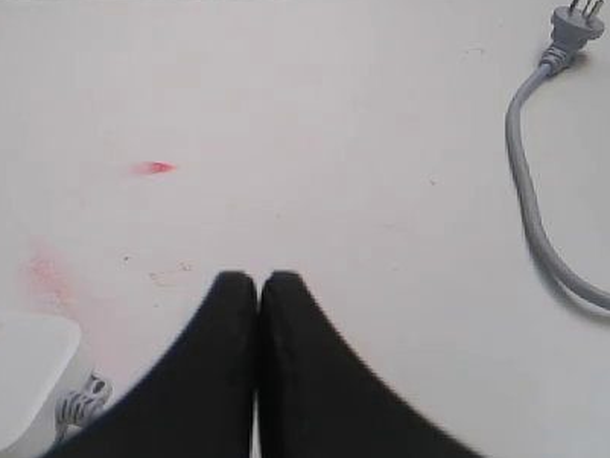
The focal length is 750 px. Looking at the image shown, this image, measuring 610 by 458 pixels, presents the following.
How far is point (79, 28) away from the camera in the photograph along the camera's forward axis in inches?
26.24

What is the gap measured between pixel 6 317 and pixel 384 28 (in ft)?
1.300

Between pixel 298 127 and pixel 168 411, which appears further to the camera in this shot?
pixel 298 127

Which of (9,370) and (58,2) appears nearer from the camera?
(9,370)

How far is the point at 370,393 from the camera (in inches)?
3.27

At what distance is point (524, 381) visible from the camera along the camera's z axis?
0.335 metres

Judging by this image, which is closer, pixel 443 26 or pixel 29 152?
pixel 29 152

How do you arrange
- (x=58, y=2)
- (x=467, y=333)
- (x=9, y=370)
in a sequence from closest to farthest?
1. (x=9, y=370)
2. (x=467, y=333)
3. (x=58, y=2)

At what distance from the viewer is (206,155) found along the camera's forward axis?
1.588 feet

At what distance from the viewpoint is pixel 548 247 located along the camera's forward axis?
391mm

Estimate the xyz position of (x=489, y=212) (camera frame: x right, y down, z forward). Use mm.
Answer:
(100, -10, 421)

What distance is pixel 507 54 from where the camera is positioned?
0.556m

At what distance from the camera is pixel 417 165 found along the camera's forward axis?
45.9 centimetres

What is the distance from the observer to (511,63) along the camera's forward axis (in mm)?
545

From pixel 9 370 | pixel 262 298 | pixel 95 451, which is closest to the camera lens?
pixel 95 451

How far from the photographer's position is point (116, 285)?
393mm

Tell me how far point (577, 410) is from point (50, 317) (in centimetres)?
22.7

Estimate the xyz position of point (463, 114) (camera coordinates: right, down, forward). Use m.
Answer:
(0.104, -0.075, 0.498)

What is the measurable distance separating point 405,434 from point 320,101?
18.32 inches

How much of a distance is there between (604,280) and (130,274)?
0.237 meters

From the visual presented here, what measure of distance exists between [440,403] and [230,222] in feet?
0.523

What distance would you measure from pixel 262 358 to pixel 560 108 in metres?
0.438

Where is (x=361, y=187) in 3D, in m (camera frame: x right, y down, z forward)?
(0.033, -0.024, 0.446)
